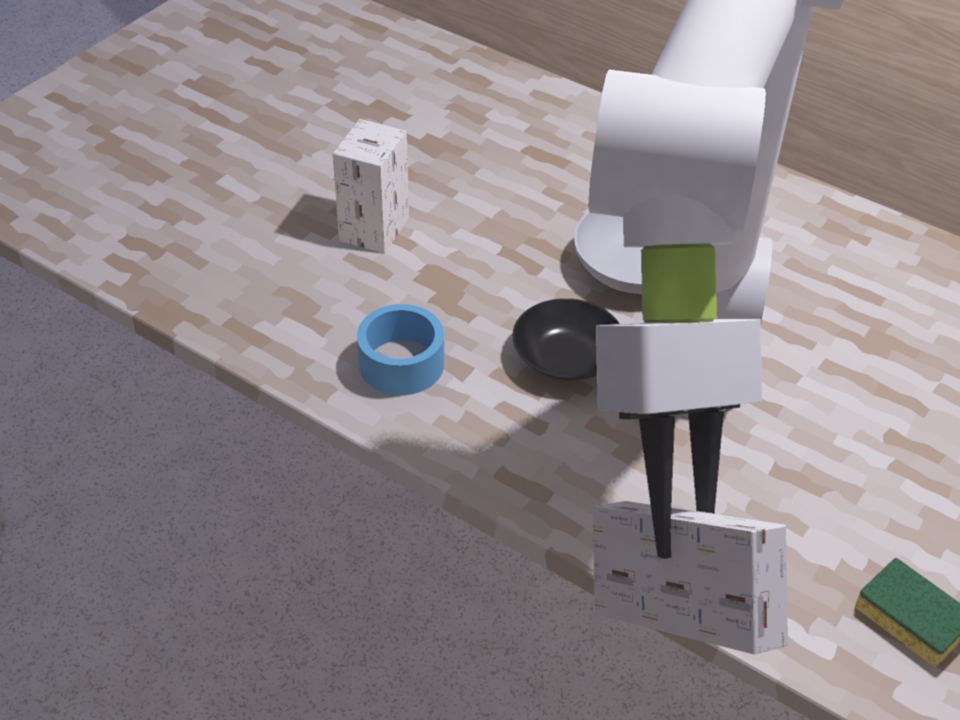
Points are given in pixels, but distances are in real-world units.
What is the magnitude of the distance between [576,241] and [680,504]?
372 millimetres

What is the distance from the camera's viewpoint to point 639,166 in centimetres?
97.7

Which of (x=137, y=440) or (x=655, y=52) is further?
(x=137, y=440)

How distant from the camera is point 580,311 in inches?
61.55

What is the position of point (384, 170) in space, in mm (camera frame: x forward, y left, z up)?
(1580, 111, 220)

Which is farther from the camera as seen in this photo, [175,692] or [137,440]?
[137,440]

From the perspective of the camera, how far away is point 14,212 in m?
1.706

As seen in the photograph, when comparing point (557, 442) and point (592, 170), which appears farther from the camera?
point (557, 442)

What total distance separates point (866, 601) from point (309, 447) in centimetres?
140.8

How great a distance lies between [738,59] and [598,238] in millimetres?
670

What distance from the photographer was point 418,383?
149.0 cm

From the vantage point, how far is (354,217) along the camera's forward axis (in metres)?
1.637

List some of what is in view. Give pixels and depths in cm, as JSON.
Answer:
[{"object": "sponge", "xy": [912, 611], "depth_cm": 127.7}]

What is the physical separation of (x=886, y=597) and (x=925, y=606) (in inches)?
1.42

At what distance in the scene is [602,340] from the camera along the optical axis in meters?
1.002

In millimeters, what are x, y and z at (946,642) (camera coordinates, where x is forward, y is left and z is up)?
(1253, -430, -260)

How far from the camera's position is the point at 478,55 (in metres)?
1.965

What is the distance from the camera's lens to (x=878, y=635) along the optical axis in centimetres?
129.0
